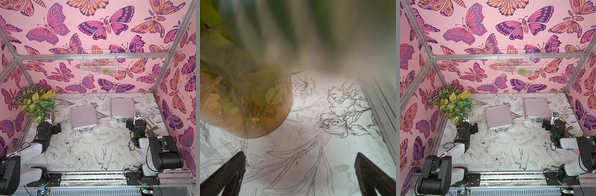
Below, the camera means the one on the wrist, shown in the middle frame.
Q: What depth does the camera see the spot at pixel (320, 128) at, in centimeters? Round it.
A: The depth is 19 centimeters.
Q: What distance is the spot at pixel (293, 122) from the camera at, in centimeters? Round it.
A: Approximately 20 centimeters.
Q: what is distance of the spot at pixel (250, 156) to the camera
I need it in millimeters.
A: It's roughly 175 millimeters from the lens.
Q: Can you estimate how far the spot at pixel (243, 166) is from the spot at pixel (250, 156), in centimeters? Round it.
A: It comes to 9 centimeters.
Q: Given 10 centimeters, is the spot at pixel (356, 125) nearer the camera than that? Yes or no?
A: no
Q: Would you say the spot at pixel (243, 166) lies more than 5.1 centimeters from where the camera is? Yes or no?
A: yes
